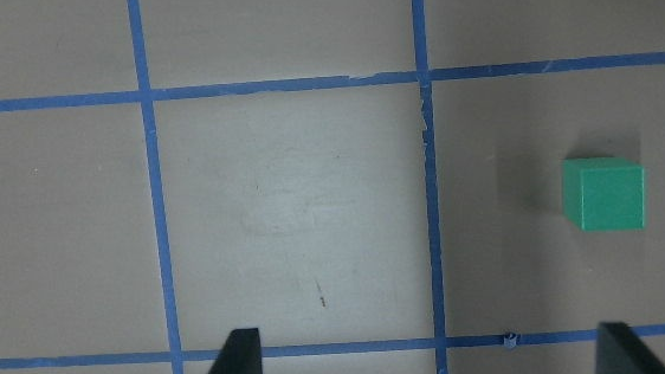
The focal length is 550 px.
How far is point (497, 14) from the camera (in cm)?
45.3
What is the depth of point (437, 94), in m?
0.463
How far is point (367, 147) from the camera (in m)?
0.470
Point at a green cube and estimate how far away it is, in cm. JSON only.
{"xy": [604, 188], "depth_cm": 41.8}
